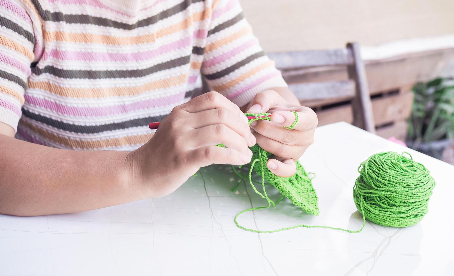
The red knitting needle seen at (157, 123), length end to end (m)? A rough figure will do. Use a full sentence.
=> The estimate for the length of the red knitting needle seen at (157, 123) is 0.13 metres.
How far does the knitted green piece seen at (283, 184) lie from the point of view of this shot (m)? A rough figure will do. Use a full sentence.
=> The knitted green piece seen at (283, 184) lies at roughly 0.54 metres from the camera.
